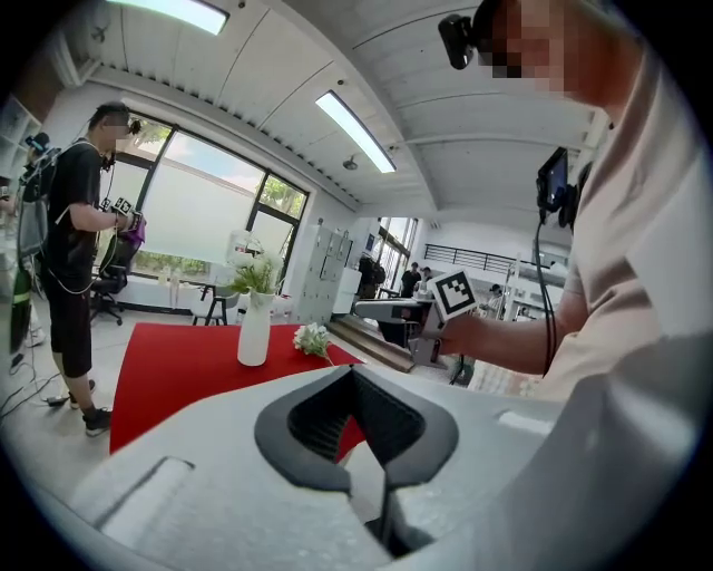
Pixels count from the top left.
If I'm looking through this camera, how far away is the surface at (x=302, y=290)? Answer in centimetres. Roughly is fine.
286 centimetres.

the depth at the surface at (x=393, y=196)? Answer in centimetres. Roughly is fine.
320 centimetres.

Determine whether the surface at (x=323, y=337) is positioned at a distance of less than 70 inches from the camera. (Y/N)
Y.

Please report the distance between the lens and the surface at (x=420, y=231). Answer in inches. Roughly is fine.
194 inches.

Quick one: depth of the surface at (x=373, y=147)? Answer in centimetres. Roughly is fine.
152 centimetres.

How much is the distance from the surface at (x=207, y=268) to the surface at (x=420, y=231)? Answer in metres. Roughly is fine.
5.41 metres.

